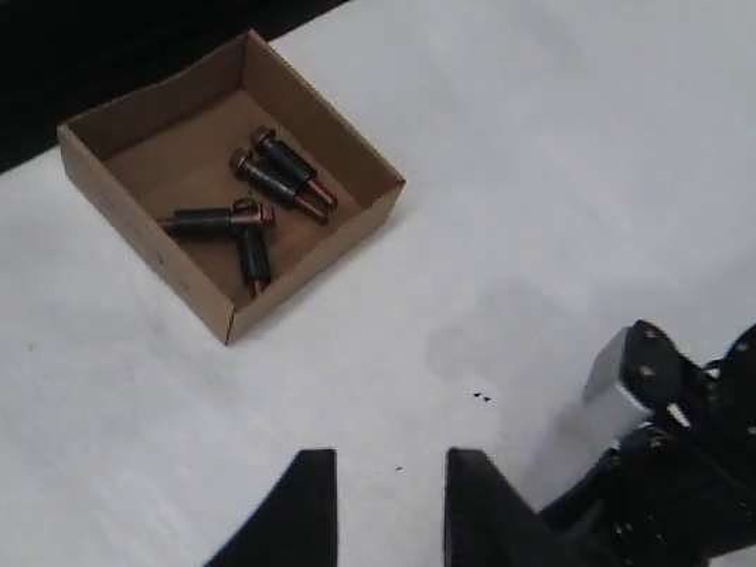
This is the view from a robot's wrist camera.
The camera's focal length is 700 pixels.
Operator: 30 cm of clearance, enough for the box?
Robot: Yes
